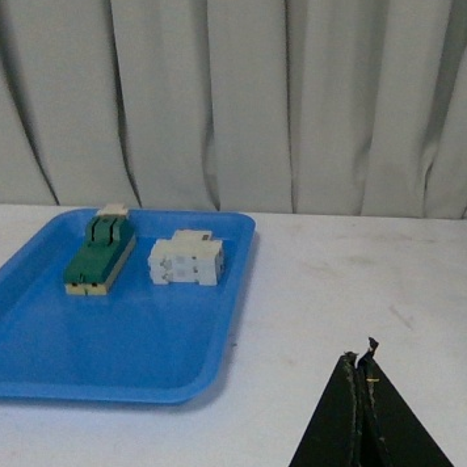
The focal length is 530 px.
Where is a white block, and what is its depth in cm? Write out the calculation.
Pixel: (186, 259)
Opposite edges: (148, 257), (223, 257)
Size in the image = 223 − 148 = 75 px
Real size ≈ 8.2 cm
Depth = focal length × real size / size in the image = 530 × 8.2 / 75 = 57.9 cm
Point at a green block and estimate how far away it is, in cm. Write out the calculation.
Pixel: (101, 257)
Opposite edges: (82, 244), (123, 264)
Size in the image = √((123 − 82)² + (264 − 244)²) = 46 px
Real size ≈ 5.4 cm
Depth = focal length × real size / size in the image = 530 × 5.4 / 46 = 62.2 cm
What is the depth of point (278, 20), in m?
0.591
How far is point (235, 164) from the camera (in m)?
0.699
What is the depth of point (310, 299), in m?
0.571
